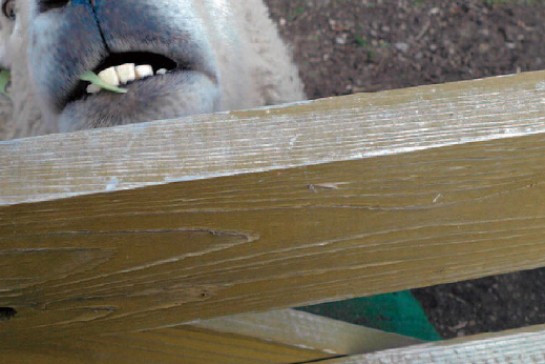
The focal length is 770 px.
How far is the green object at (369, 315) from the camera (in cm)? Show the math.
Edge pixels: (297, 307), (439, 339)
Actual span ≈ 11.8 cm
Span in the image = sqrt((439 - 297)^2 + (339 - 307)^2) = 146 px
Depth = focal length * actual span / span in the image = 770 * 11.8 / 146 = 62.2 cm
